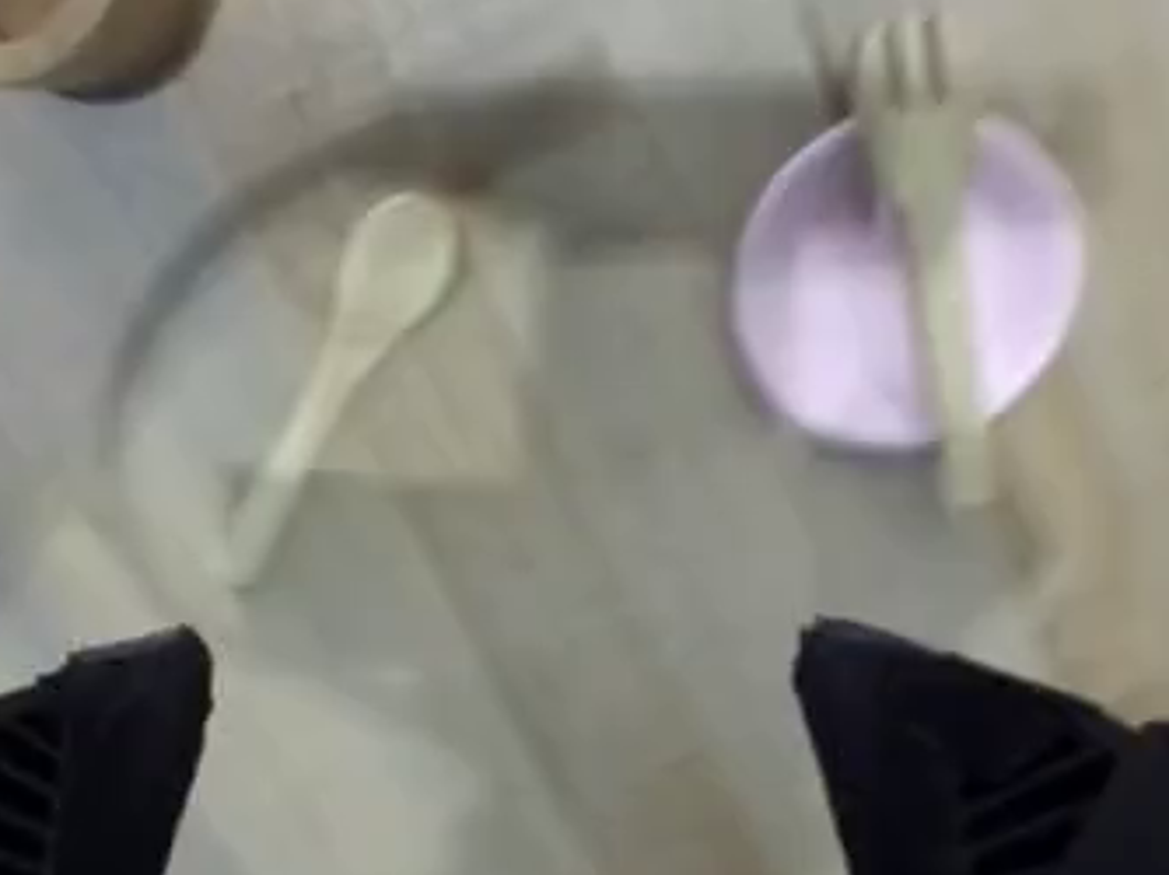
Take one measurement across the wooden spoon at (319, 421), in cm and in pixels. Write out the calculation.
True size ≈ 11.2 cm
Edges: (237, 586), (431, 198)
Size in pixels = √((431 - 237)² + (586 - 198)²) = 434 px
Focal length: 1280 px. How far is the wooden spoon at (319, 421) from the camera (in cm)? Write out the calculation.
Depth = focal length · true size / size in pixels = 1280 · 11.2 / 434 = 33.0 cm
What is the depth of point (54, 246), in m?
0.309
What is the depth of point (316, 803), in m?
0.363
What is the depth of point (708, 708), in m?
0.350
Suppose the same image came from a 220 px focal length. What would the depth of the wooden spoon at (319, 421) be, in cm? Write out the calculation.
Depth = focal length · true size / size in pixels = 220 · 11.2 / 434 = 5.7 cm
